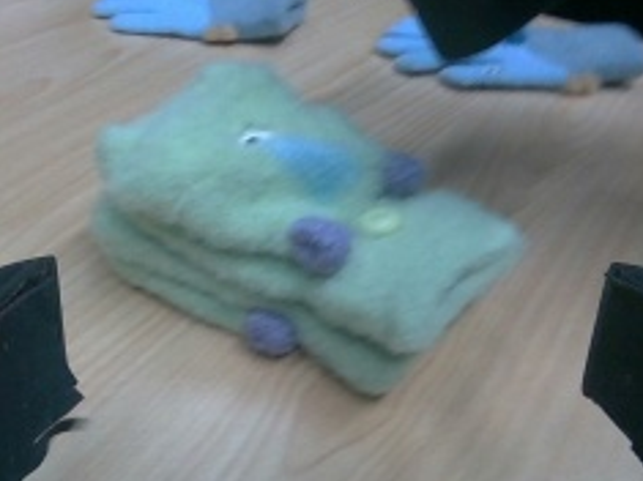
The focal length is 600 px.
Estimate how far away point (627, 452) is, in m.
0.151
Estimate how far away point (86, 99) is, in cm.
28.5
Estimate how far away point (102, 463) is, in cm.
14.4
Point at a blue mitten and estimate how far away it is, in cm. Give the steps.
Location: (195, 9)
Edge pixels: (100, 1), (302, 19)
Span in pixels = sqrt((302 - 100)**2 + (19 - 1)**2) = 203 px
Actual span ~ 12.7 cm
Depth = focal length * actual span / span in pixels = 600 * 12.7 / 203 = 37.5 cm
